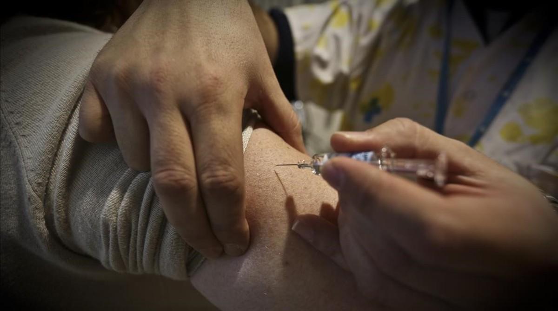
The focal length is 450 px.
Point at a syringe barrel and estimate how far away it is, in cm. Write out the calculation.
Location: (354, 155)
Edges: (311, 161), (377, 155)
Span in the image = √((377 − 311)² + (161 − 155)²) = 66 px
Actual span ≈ 3.5 cm
Depth = focal length × actual span / span in the image = 450 × 3.5 / 66 = 23.9 cm
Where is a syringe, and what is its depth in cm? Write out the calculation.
Location: (387, 163)
Edges: (278, 165), (447, 168)
Span in the image = √((447 − 278)² + (168 − 165)²) = 169 px
Actual span ≈ 8.2 cm
Depth = focal length × actual span / span in the image = 450 × 8.2 / 169 = 21.8 cm
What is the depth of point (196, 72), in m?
0.25
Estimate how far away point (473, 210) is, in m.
0.20
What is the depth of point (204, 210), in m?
0.25
